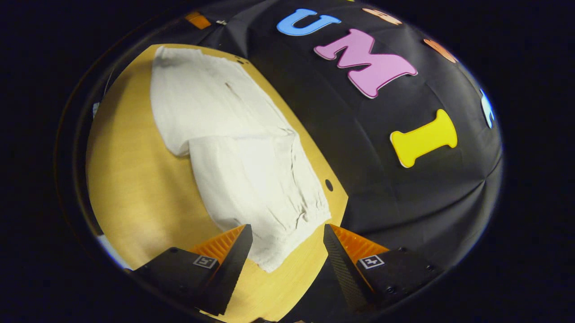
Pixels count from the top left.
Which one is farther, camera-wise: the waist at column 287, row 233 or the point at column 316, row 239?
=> point at column 316, row 239
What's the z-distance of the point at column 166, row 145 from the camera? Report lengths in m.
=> 0.163
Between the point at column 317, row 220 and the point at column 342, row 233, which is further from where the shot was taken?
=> point at column 317, row 220
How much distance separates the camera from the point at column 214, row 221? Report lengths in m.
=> 0.173
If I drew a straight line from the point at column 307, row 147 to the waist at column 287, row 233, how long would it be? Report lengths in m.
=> 0.411
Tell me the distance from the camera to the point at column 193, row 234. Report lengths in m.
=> 0.138
